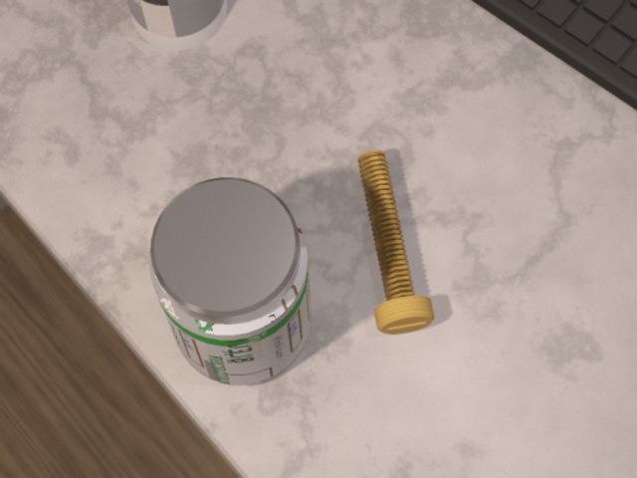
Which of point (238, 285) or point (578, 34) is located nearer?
point (238, 285)

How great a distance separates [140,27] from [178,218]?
0.638 ft

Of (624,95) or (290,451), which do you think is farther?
(624,95)

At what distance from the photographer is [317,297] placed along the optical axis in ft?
2.256

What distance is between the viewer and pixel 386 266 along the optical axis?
672mm

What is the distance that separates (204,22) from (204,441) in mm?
899

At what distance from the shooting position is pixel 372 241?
69.9cm

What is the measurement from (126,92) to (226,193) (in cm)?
17.6

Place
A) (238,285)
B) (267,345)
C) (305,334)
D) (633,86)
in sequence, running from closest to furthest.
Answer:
(238,285) → (267,345) → (305,334) → (633,86)

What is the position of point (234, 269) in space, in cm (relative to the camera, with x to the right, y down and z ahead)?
(-3.7, 1.4, 57.1)

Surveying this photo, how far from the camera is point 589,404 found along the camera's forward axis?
2.178 feet

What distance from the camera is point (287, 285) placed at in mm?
572

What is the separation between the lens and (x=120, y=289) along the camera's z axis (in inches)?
27.21

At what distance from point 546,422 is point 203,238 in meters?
0.211

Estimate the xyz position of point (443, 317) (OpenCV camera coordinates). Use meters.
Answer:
(0.066, 0.042, 0.682)

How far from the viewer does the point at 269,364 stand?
64.1 cm

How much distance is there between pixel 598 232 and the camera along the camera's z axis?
0.698 meters
